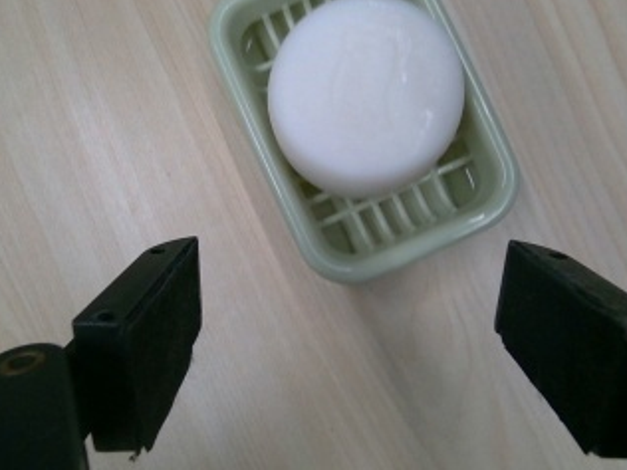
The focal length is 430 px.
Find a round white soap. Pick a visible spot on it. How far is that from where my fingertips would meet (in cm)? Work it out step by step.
Where the fingertips would meet: at (340, 256), depth ≈ 11.2 cm
Round white soap: at (368, 88), depth ≈ 13.7 cm
Forward = object depth − fingertip depth = 13.7 − 11.2 = 2.5 cm
Right of the fingertips ≈ 1.1 cm
Down from the fingertips ≈ -5.2 cm
Straight-line distance = √(forward² + right² + down²) = √(2.5² + 1.1² + (-5.2)²) = 5.9 cm
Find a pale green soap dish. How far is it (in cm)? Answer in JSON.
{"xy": [362, 236], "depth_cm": 17.1}
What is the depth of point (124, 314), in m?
0.066
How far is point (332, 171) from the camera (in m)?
0.140
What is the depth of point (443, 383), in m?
0.185
